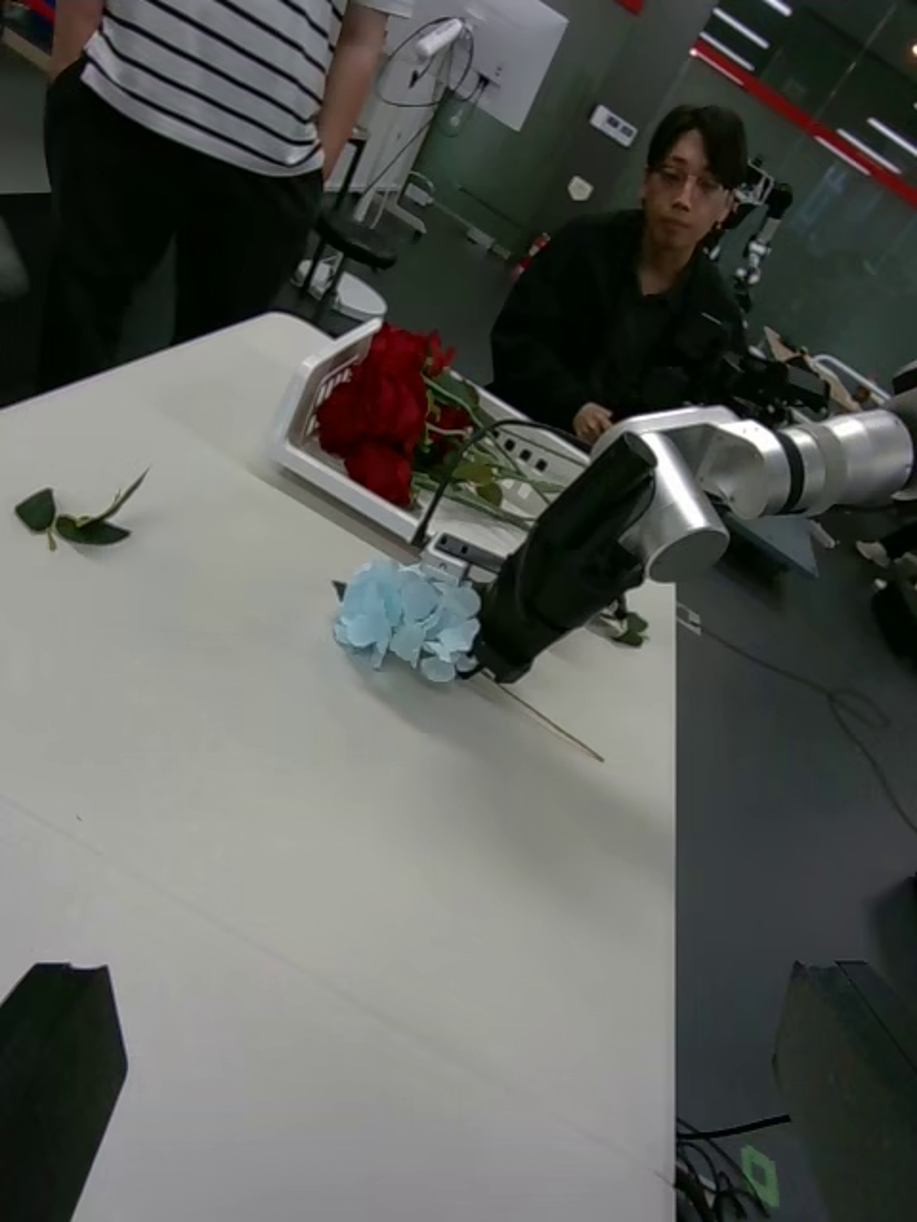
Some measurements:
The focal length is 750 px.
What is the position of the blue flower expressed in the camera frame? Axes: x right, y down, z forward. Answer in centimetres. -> (-1.3, 1.2, 64.6)
